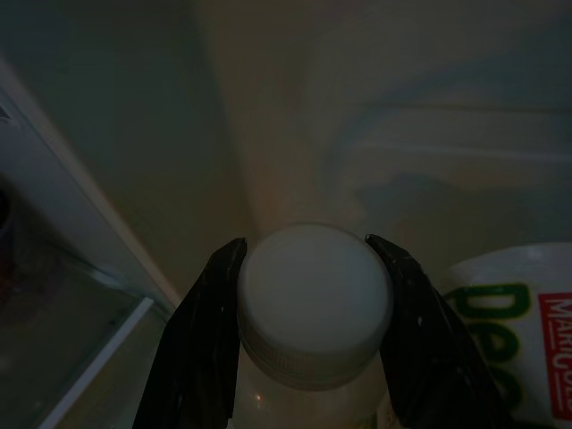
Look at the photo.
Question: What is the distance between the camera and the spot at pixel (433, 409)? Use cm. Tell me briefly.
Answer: Estimated at 7.1 cm.

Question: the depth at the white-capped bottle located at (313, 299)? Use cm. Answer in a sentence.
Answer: The white-capped bottle located at (313, 299) sits about 7.8 cm away.

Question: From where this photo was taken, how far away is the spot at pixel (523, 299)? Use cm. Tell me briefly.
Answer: Looks like 7.3 cm.

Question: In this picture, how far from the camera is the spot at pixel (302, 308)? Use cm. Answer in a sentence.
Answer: The camera is 7.7 cm from the spot at pixel (302, 308).

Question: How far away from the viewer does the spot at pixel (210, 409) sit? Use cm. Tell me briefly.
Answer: 7.2 cm from the camera.

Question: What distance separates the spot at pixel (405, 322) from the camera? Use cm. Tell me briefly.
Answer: 7.5 cm or so.

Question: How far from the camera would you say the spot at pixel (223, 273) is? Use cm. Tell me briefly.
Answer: Approximately 8.3 cm.

